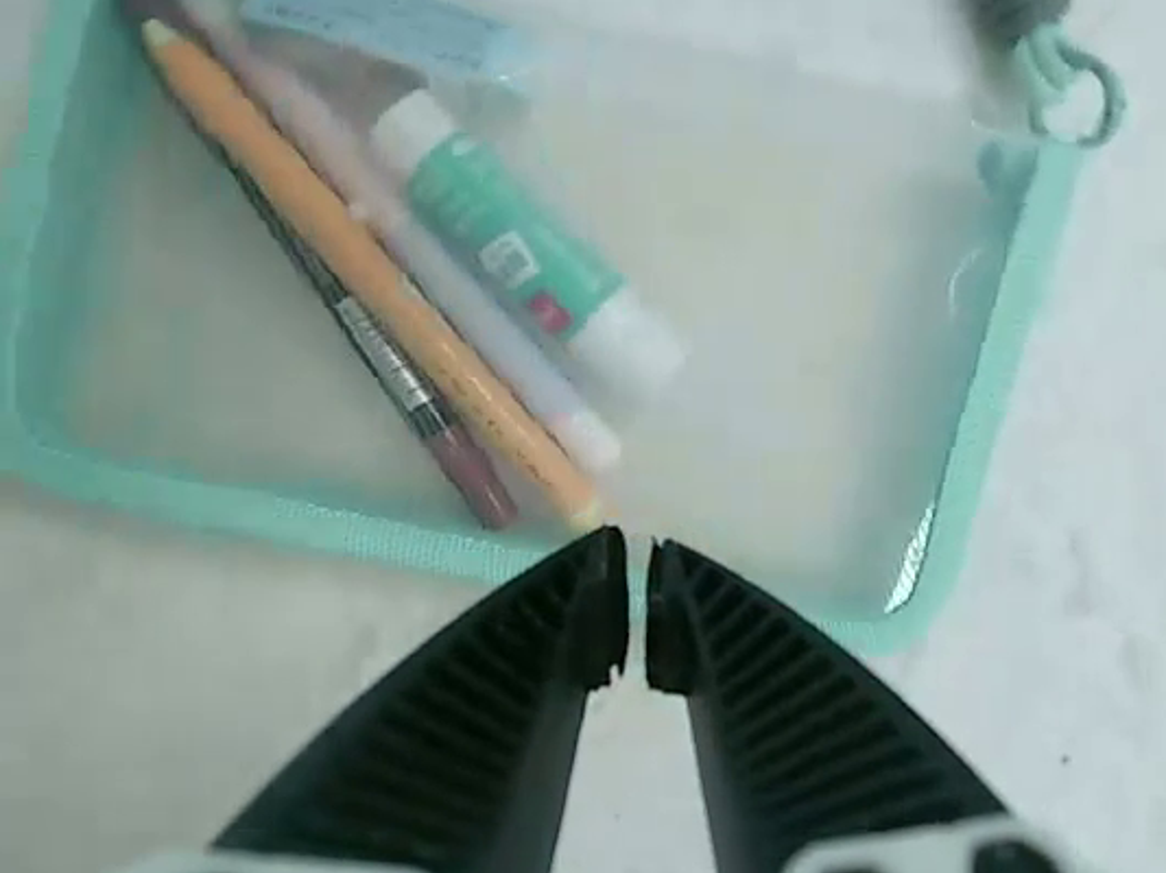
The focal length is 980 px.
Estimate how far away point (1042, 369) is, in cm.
27.4
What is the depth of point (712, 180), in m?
0.263
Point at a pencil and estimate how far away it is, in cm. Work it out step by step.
Pixel: (195, 77)
Endpoints: (350, 292), (389, 257)
Span in the image = √((389 - 350)² + (292 - 257)²) = 52 px
Actual span ≈ 1.3 cm
Depth = focal length × actual span / span in the image = 980 × 1.3 / 52 = 24.5 cm
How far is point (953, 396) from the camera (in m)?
0.268
